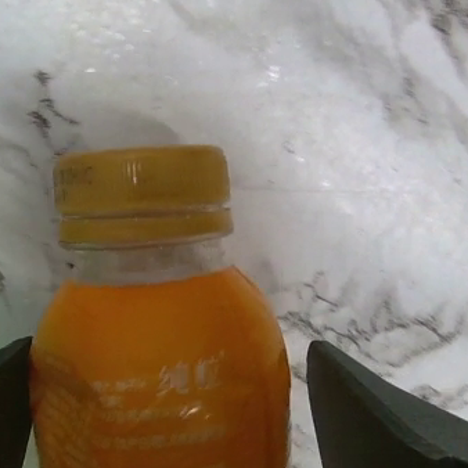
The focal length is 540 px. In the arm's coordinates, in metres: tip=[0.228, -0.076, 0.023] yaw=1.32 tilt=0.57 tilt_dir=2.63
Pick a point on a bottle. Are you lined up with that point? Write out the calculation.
Bottle: at (159, 388)
Spot straight below the gripper: (172, 352)
Offset right in the image ≈ -0.007 m
Offset up in the image ≈ 0.014 m (as if seen from straight overhead; perspective puts the point's pixel below the landing spot)
Image right, in the arm's axes = (cos(yaw), sin(yaw)) = (cos(1.32), sin(1.32)) = (0.248, 0.969)
Image up, in the arm's axes = (-sin(yaw), cos(yaw)) = (-0.969, 0.248)
Move = offset right × image right + offset up × image up = -0.007 × (0.248, 0.969) + 0.014 × (-0.969, 0.248) = (-0.015, -0.003) m
Target = tip + move = (0.228, -0.076) + (-0.015, -0.003) = (0.213, -0.079) m
Length of the move = √((-0.015)² + (-0.003)²) = 0.015 m
Lined up (within 0.02 m)? 0.015 < 0.02, so yes
